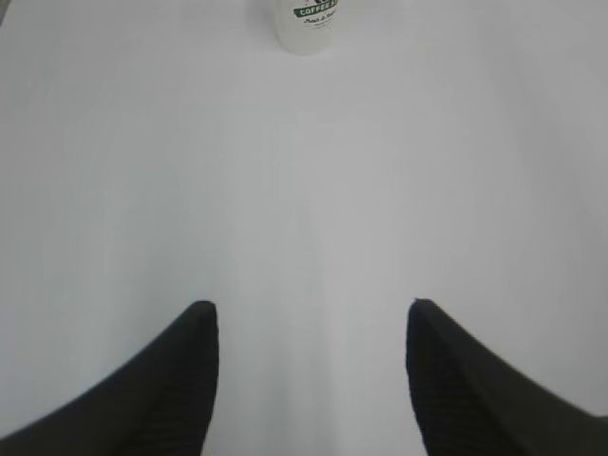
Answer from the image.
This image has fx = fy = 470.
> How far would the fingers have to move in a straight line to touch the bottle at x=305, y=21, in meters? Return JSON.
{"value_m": 0.403}
